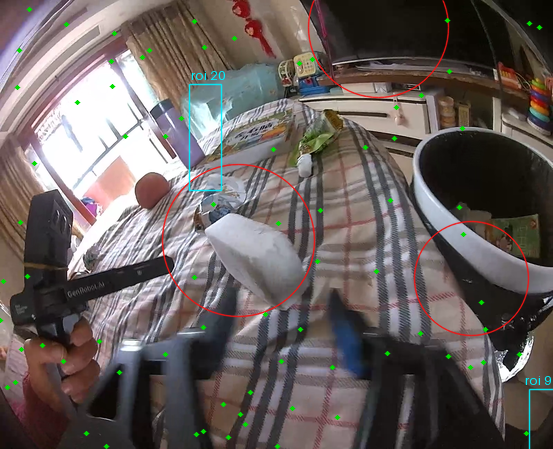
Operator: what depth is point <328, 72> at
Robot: 113.4 cm
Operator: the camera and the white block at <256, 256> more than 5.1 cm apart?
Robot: Yes
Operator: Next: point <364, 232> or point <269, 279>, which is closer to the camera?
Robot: Point <269, 279>
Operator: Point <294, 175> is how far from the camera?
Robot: 25.3 cm
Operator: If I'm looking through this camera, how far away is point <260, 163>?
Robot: 32.3 cm
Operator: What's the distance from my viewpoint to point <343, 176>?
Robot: 20.9 cm
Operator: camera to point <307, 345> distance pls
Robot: 11.8 cm
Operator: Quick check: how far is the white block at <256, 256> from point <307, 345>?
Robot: 6.4 cm
